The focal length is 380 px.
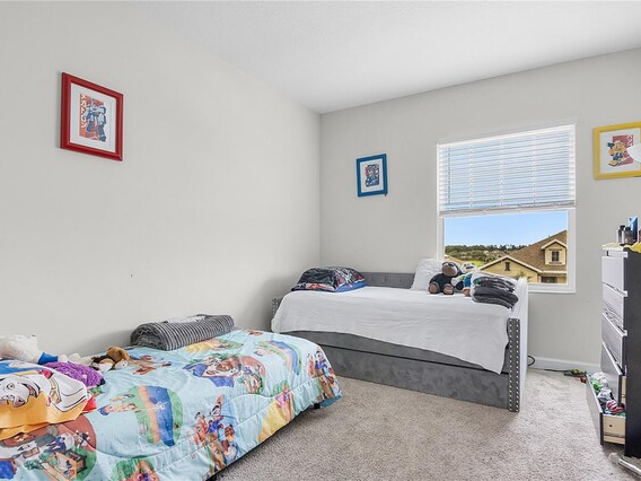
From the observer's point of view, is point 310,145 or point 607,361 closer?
point 607,361

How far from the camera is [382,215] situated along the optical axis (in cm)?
398

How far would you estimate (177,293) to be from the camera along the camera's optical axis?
8.86 ft

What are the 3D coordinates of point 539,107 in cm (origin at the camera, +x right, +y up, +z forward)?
(187, 113, 321)

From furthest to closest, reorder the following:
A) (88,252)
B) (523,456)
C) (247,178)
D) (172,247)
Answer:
1. (247,178)
2. (172,247)
3. (88,252)
4. (523,456)

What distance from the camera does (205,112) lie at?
116 inches

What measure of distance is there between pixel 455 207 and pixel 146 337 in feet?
9.31

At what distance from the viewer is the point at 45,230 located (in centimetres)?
201

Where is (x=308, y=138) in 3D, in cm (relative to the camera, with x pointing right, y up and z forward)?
(-13, 112, 419)

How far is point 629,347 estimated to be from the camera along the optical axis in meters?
1.79

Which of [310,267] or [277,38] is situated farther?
[310,267]

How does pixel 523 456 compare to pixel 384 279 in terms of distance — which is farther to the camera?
pixel 384 279

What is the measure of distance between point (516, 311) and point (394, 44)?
2.08 meters

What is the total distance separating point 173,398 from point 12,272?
3.49 feet

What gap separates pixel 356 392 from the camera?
2.69 meters

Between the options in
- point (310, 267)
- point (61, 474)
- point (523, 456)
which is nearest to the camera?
point (61, 474)

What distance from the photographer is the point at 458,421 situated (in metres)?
2.24

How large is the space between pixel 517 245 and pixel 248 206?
7.94ft

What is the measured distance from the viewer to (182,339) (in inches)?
89.2

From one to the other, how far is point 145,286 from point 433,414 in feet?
6.55

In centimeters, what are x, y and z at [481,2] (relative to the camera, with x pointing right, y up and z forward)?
(100, 147, 234)

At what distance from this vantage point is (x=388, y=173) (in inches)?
155

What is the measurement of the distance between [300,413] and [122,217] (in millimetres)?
1636
